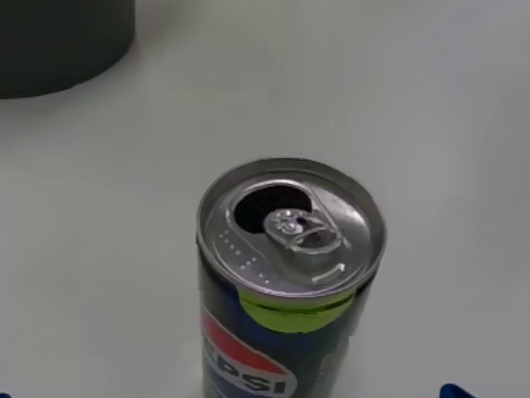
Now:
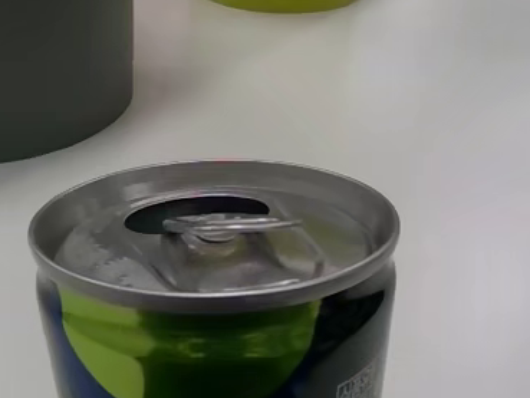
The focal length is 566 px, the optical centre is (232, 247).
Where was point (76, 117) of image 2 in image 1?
[99, 53]
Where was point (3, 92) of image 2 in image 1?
[45, 40]
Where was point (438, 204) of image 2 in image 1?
[391, 106]
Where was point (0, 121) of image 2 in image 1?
[43, 63]
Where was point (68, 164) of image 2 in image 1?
[99, 94]
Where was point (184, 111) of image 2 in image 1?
[180, 39]
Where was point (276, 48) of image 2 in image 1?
out of view
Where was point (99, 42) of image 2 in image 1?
out of view
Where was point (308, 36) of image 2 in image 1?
out of view
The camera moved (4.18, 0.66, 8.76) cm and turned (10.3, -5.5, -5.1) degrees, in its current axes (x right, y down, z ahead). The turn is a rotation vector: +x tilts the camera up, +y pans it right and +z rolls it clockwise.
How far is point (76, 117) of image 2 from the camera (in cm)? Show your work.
Same point in image 1: (99, 53)
Lens distortion: small
Corrected for the turn = (99, 53) rotated by (-10.3, 5.5, 5.1) degrees = (172, 155)
Shift in x = 172 - 76 = 96 px
Pixels from centre = 172 - 232 = -60 px
Depth = (focal length · move right - pixels from centre · move ahead) / shift = (566 · 4.18 - (-60) · 8.76) / 96 = (2365.88 - (-525.6)) / 96 = 2891.48 / 96 = 30.1 cm
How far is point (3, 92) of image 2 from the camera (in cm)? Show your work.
Same point in image 1: (45, 40)
Lens distortion: small
Corrected for the turn = (45, 40) rotated by (-10.3, 5.5, 5.1) degrees = (124, 141)
Shift in x = 124 - 3 = 121 px
Pixels from centre = 124 - 232 = -108 px
Depth = (focal length · move right - pixels from centre · move ahead) / shift = (566 · 4.18 - (-108) · 8.76) / 121 = (2365.88 - (-946.08)) / 121 = 3311.96 / 121 = 27.4 cm
